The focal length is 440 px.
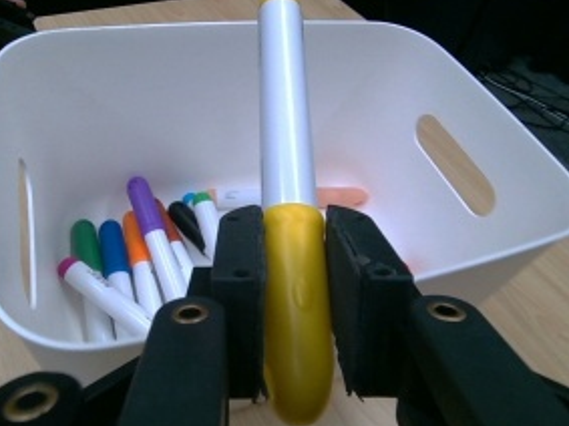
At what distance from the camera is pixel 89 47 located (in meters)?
0.228

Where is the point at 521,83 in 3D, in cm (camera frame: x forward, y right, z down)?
(193.4, 101.6, -55.8)

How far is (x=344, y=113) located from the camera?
336mm

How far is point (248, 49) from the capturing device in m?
0.268

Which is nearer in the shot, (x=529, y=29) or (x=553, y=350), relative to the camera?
(x=553, y=350)

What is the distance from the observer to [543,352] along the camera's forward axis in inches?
13.03

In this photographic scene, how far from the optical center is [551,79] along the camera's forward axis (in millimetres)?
2004

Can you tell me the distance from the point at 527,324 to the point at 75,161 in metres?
0.348

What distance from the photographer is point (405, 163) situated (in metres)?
0.325

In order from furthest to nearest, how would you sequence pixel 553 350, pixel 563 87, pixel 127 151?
pixel 563 87 > pixel 553 350 > pixel 127 151

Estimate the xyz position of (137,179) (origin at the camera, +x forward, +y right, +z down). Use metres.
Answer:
(0.303, -0.104, -0.023)

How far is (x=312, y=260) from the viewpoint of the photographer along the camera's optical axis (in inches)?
3.64

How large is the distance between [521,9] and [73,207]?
72.79 inches

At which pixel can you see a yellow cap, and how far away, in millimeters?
[298,302], 87 millimeters

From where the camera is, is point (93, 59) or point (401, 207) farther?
point (401, 207)

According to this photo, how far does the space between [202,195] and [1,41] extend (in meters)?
0.233

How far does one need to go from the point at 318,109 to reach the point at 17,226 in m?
0.222

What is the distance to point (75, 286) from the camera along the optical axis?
255 mm

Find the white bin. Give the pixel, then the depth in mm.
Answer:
(475, 262), 174 mm
